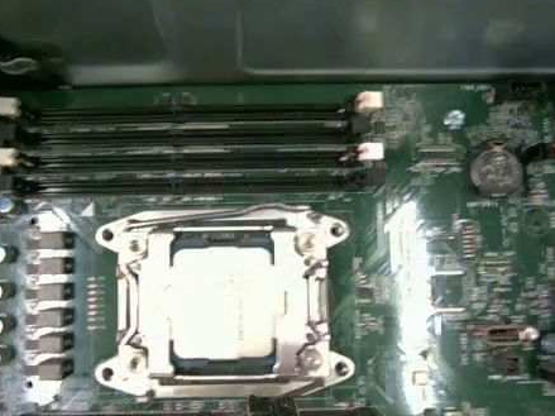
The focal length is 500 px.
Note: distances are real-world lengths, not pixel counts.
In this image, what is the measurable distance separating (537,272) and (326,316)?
0.091m

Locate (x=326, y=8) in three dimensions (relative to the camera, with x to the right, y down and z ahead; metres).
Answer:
(0.015, -0.063, 0.161)

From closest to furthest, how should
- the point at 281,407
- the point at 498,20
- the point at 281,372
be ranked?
the point at 281,407 < the point at 498,20 < the point at 281,372

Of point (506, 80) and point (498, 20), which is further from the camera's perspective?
point (506, 80)

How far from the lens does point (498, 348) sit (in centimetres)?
20.8

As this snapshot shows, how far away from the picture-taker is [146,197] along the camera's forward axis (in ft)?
0.672

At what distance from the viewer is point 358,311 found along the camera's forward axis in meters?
0.206

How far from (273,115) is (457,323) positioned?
0.114 metres

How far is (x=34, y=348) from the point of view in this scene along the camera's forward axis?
0.194 meters

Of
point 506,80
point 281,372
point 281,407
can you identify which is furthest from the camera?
point 506,80

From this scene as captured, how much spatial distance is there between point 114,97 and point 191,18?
64 millimetres

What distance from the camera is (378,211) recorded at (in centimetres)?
21.2

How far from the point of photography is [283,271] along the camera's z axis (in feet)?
0.653

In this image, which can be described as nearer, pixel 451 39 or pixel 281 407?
pixel 281 407

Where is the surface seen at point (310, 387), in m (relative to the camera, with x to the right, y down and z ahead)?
(0.013, 0.072, 0.199)

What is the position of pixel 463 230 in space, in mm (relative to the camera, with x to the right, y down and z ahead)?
(77, 10, 214)

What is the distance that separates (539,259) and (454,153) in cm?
5.7

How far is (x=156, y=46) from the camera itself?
182 mm

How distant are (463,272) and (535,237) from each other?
3.5 cm

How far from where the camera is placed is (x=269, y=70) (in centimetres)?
20.7

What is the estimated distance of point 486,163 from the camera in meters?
0.212

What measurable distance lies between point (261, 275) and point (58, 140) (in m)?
0.101

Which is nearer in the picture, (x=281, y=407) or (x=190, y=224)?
(x=281, y=407)
